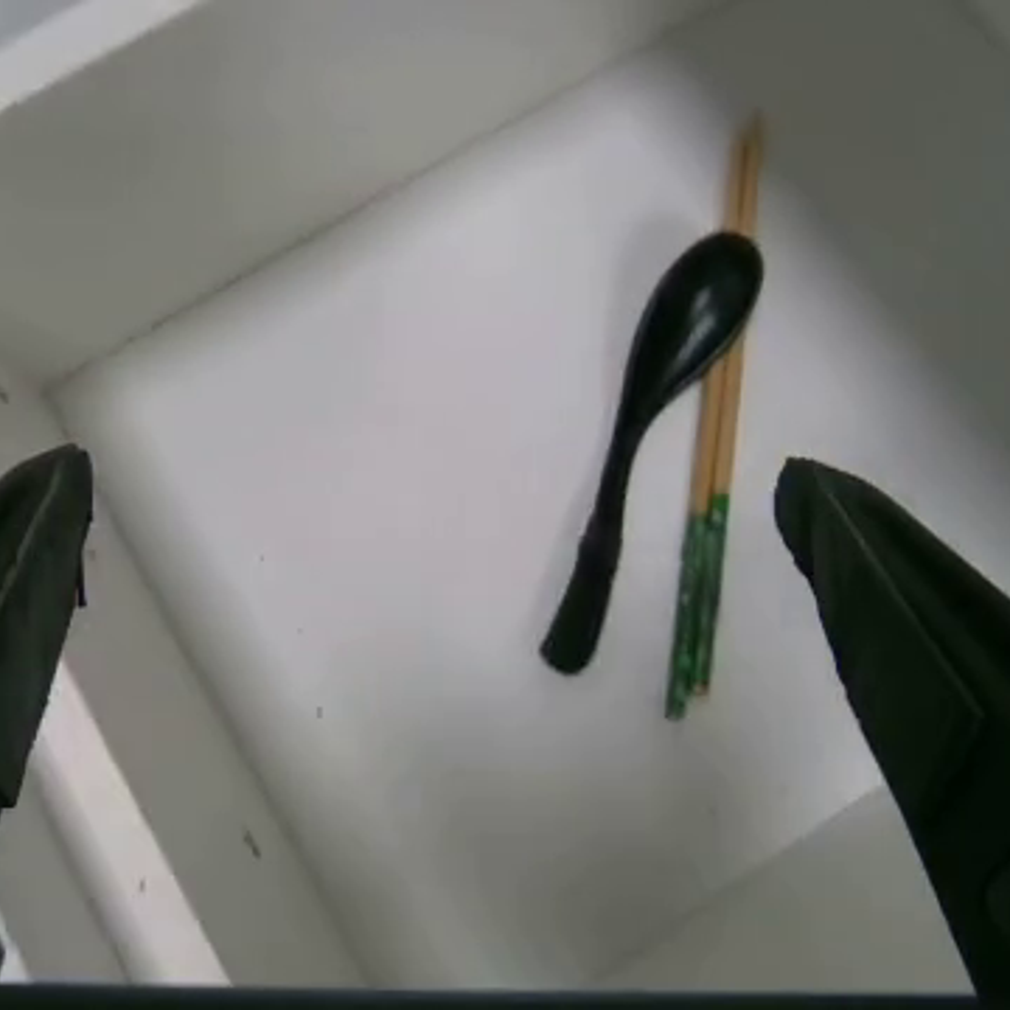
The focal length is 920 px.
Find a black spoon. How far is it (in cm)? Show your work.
Pixel: (702, 298)
Opposite edges: (542, 647), (733, 234)
Span in pixels = sqrt((733 - 542)^2 + (647 - 234)^2) = 455 px
Real span: about 16.7 cm
Distance = focal length * real span / span in pixels = 920 * 16.7 / 455 = 33.8 cm
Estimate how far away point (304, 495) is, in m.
0.368
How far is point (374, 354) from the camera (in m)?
0.380
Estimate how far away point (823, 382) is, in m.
0.363
